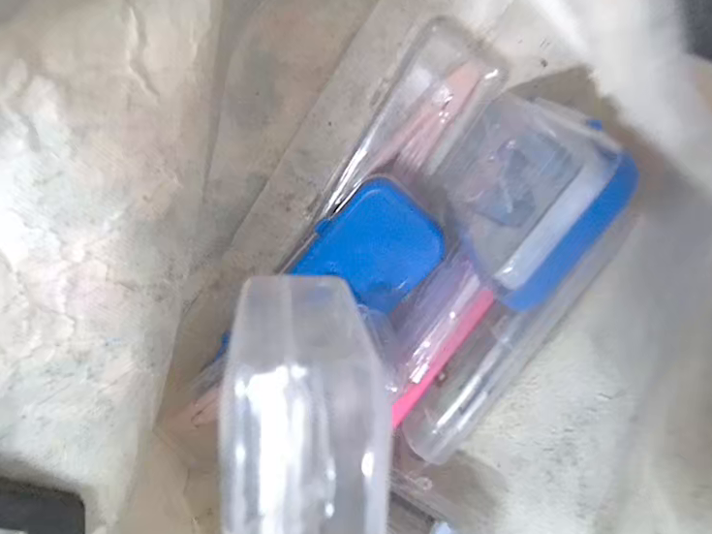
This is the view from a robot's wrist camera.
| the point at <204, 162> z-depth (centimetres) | 16.5 |
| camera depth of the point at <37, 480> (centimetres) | 14.8 |
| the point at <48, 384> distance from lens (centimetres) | 14.6 |
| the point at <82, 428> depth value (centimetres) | 15.2 |
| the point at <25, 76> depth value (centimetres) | 13.0 |
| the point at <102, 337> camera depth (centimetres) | 15.2 |
